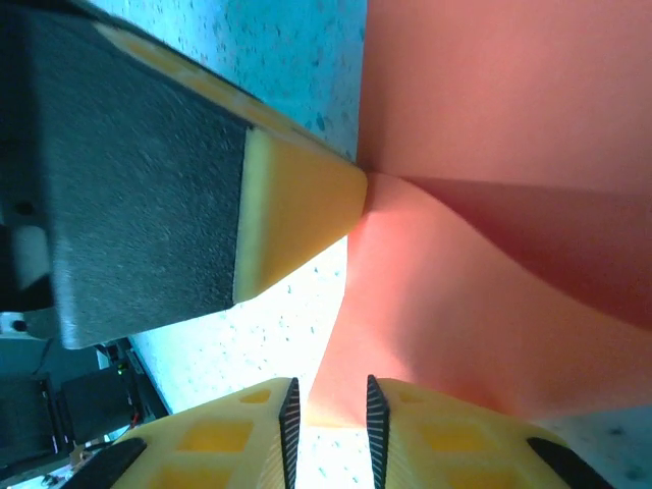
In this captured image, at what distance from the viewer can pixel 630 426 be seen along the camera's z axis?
0.219 feet

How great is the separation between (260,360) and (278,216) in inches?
4.60

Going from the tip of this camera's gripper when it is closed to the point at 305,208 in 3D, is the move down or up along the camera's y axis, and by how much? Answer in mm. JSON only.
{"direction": "up", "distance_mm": 43}

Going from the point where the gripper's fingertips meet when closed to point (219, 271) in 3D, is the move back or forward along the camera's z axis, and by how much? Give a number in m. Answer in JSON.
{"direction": "back", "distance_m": 0.018}

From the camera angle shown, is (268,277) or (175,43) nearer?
(268,277)

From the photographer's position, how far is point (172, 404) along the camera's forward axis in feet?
1.091

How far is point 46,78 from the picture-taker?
2.20 inches

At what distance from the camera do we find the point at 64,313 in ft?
0.238

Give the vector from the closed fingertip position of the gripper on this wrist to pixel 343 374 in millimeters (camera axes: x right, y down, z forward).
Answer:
(4, 6, 36)

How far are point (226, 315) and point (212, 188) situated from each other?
0.140m

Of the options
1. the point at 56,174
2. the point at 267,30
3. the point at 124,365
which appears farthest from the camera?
the point at 124,365

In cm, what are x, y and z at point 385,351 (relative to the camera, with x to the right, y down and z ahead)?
(1.6, 2.9, 11.1)

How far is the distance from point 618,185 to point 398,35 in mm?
55

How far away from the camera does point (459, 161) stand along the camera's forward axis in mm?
82

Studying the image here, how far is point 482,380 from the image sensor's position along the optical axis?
0.088m

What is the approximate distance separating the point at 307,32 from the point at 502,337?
3.71 inches

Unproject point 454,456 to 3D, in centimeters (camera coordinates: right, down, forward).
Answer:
(1.9, 3.1, 5.8)

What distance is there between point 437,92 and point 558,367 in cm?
5.9

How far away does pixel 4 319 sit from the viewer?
0.252 ft

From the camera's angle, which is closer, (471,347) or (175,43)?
(471,347)

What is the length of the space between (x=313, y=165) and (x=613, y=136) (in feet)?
0.164

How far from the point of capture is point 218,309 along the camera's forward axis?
0.259 feet

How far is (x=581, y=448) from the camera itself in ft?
0.242

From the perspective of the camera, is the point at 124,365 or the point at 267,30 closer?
the point at 267,30

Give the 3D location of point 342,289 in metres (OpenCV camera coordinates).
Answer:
(0.005, 0.012, 0.121)

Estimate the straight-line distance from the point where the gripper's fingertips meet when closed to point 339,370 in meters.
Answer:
0.038

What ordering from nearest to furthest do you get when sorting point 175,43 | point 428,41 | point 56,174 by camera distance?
point 56,174 → point 428,41 → point 175,43
